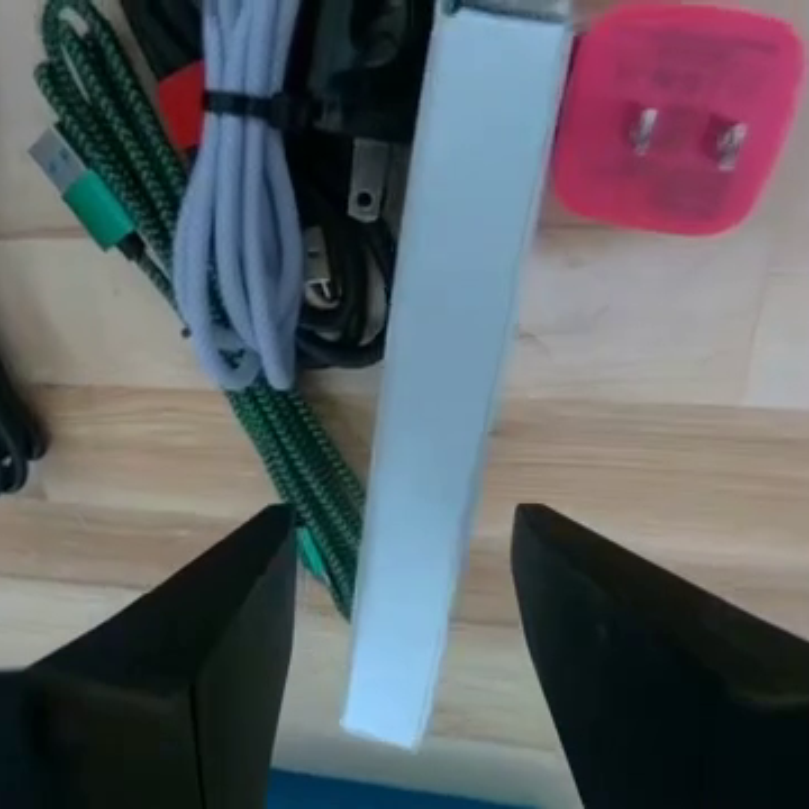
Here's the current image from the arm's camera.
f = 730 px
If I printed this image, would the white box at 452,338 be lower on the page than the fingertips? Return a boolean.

False.

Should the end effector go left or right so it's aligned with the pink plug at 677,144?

The answer is right.

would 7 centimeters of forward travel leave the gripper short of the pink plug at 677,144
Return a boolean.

False

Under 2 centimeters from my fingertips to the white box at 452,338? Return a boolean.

False

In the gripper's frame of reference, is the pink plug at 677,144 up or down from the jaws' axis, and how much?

You'd move 5.6 centimeters up.

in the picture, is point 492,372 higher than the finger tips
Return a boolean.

True.

